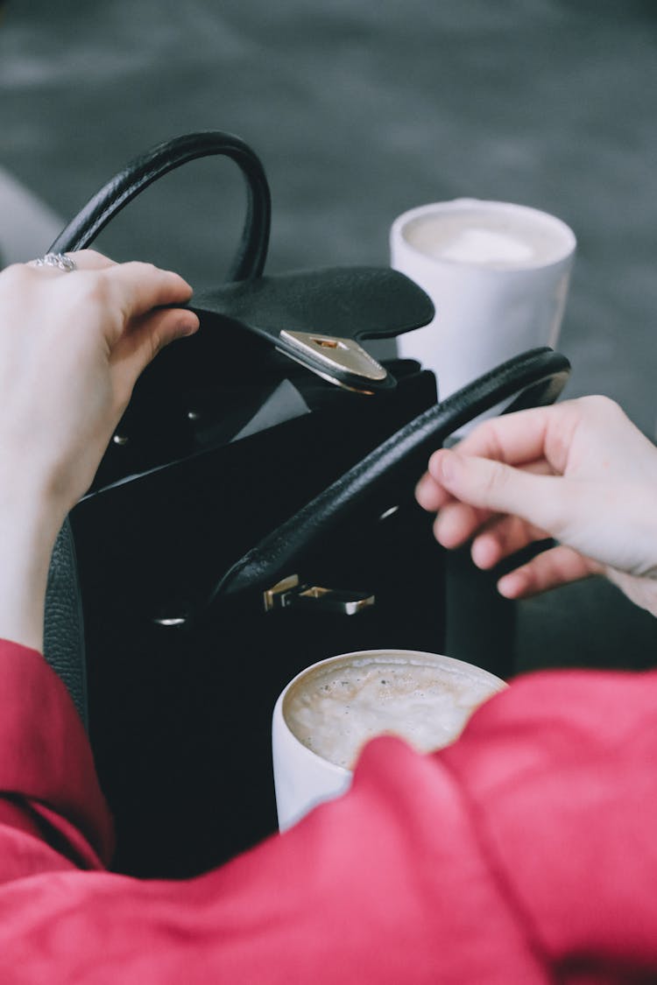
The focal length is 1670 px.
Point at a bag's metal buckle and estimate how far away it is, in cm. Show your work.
Position in the image: (315, 597)
Opposite edges: (263, 592), (373, 603)
Apparent size = √((373 − 263)² + (603 − 592)²) = 111 px
Actual size ≈ 4.3 cm
Depth = focal length × actual size / apparent size = 1670 × 4.3 / 111 = 64.7 cm
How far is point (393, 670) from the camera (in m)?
0.601
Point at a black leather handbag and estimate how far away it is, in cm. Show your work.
Position in the image: (246, 530)
Opposite edges: (140, 873), (335, 270)
Apparent size = √((335 − 140)² + (873 − 270)²) = 634 px
Actual size ≈ 24.7 cm
Depth = focal length × actual size / apparent size = 1670 × 24.7 / 634 = 65.1 cm
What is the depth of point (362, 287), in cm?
71.5
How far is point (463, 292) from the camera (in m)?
0.825
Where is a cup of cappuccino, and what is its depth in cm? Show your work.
Position in the image: (364, 715)
Opposite edges: (274, 763), (479, 668)
Apparent size = √((479 − 274)² + (763 − 668)²) = 226 px
Actual size ≈ 7.9 cm
Depth = focal length × actual size / apparent size = 1670 × 7.9 / 226 = 58.4 cm
